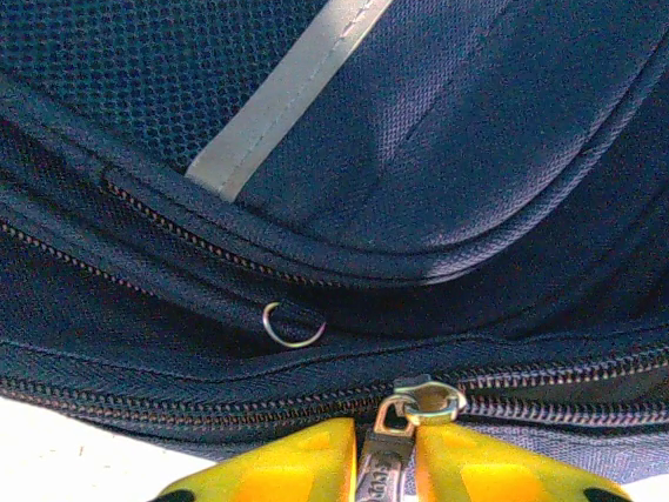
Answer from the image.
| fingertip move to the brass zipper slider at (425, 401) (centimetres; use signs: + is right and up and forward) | [1, 1, 0] |
